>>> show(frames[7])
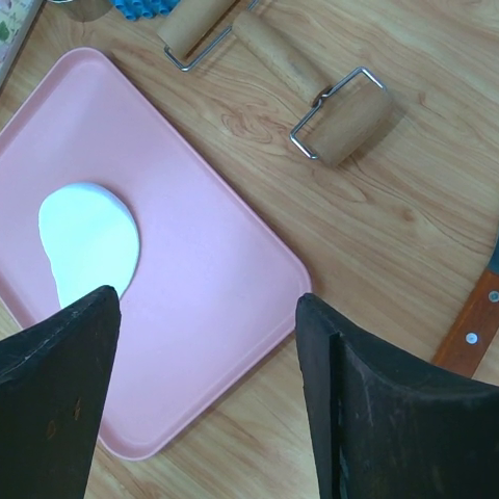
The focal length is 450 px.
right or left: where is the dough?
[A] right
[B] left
B
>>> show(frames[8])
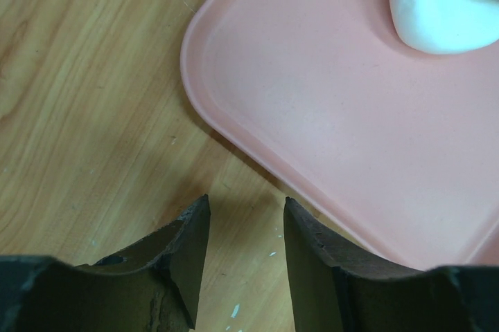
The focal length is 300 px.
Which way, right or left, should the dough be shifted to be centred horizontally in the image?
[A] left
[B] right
A
